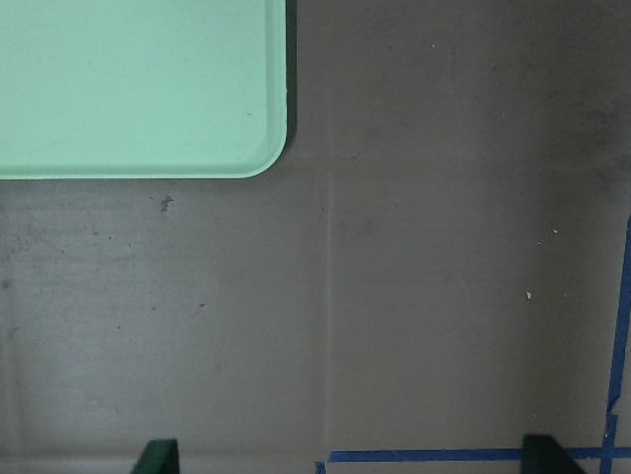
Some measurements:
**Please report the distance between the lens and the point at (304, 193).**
42.0 centimetres.

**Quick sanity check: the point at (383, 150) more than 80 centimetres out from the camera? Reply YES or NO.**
NO.

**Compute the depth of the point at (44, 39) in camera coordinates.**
39.3 centimetres.

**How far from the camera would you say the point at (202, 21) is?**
39.6 centimetres.

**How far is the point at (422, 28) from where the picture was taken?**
40.3 centimetres.

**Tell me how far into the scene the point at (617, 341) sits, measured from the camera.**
44.8 centimetres.

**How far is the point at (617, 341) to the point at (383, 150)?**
24.0 centimetres.

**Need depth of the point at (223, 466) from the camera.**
45.4 centimetres.

